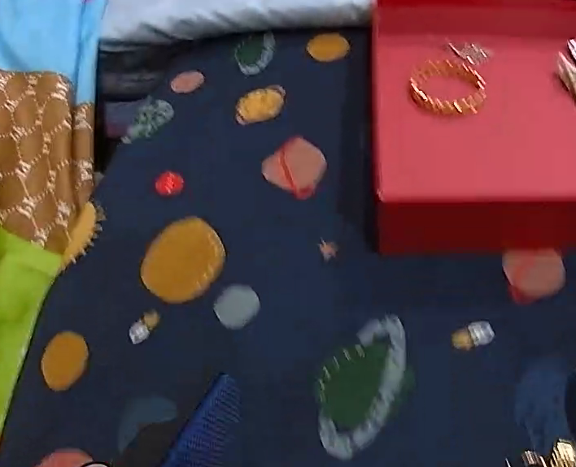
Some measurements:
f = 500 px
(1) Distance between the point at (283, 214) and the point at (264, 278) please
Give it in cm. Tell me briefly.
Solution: About 4.6 centimeters, straight-line.
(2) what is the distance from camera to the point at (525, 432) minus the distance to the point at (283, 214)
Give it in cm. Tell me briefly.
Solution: Roughly -10.5 centimeters.
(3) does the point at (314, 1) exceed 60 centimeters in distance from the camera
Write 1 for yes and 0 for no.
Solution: 0
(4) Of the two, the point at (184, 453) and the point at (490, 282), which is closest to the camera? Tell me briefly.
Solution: The point at (184, 453) is closer.
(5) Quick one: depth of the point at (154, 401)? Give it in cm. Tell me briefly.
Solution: About 24.4 centimeters from the camera.
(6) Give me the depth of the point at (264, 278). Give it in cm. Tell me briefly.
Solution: Close to 27.9 centimeters.
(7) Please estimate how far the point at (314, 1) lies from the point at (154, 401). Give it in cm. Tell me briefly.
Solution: Best guess: 33.9 centimeters.
